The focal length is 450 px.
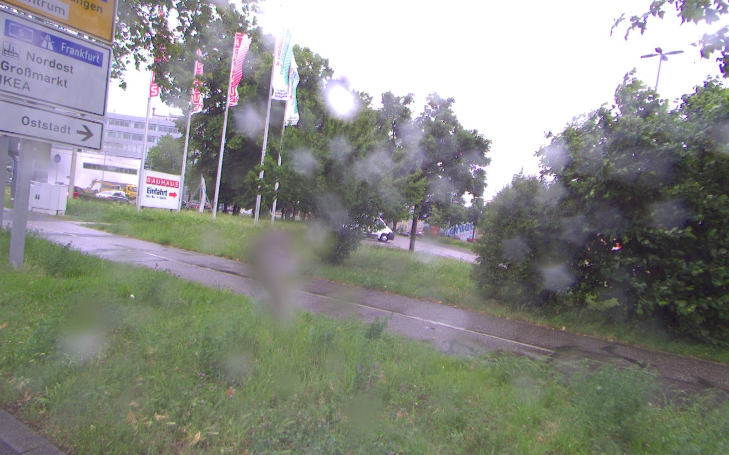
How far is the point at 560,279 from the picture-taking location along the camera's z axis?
9199 millimetres

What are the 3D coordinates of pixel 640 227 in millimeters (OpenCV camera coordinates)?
(4961, 9, 8036)

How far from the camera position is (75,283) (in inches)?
250

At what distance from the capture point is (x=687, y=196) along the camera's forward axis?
24.2 ft

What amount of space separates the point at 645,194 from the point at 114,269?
383 inches

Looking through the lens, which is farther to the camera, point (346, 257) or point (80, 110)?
point (346, 257)

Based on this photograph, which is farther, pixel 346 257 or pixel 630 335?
pixel 346 257

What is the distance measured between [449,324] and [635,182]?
14.6 ft

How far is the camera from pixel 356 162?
12.7m

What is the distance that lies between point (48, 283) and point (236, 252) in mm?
7441

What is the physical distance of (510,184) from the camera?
11.1 m

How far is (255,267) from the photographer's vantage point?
468 inches

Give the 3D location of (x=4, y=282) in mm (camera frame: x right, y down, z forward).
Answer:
(-4978, 740, 6226)

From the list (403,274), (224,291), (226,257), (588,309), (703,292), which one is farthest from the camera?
(226,257)

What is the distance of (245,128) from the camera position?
45.6 m

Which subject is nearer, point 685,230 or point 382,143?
point 685,230

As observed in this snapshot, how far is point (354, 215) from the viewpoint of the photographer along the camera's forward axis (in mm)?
13285

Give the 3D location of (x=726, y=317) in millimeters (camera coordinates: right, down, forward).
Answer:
(5790, 1384, 7107)

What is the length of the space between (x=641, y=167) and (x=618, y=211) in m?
0.98

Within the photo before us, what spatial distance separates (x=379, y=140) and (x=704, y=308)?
341 inches

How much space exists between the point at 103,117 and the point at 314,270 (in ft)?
18.7

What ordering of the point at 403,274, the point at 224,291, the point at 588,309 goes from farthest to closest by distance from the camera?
the point at 403,274 → the point at 588,309 → the point at 224,291

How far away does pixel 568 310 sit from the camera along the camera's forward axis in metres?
9.74
